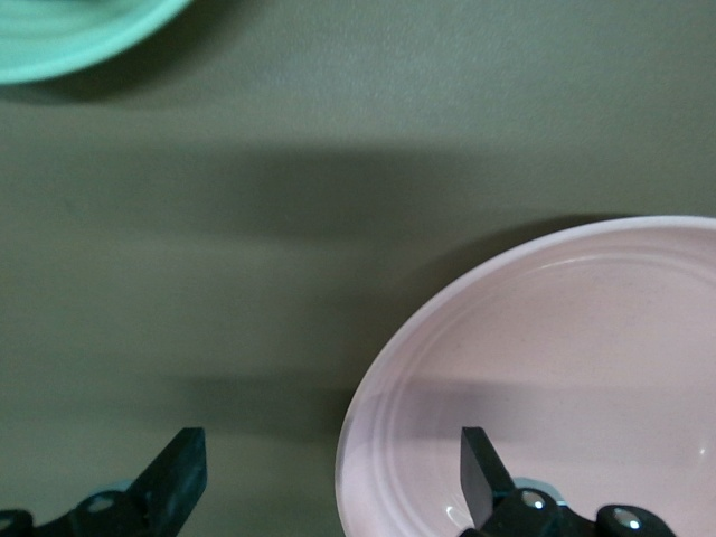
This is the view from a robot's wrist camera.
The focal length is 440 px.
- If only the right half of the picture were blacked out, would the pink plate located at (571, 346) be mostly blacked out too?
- Yes.
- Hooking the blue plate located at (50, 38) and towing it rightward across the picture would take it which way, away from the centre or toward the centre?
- Toward the centre.
